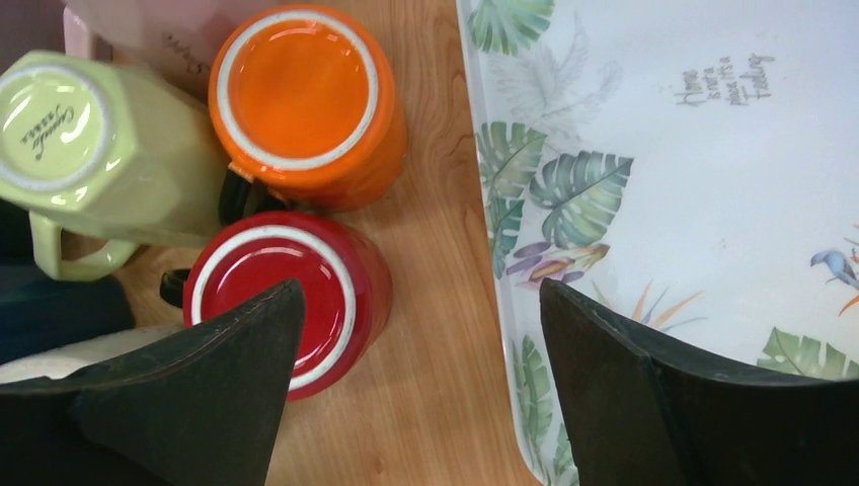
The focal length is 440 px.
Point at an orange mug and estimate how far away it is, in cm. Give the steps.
Pixel: (305, 103)
Opposite edges: (213, 119), (399, 99)
Size in the image = sqrt((399 - 213)**2 + (119 - 99)**2) = 187 px
True size ~ 8.1 cm
Distance from the camera = focal length * true size / size in the image = 440 * 8.1 / 187 = 19.1 cm
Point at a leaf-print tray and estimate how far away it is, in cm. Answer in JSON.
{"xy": [667, 115], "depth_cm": 26.4}
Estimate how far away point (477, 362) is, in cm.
26.6
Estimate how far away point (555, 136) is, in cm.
26.5
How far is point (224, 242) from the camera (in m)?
0.183
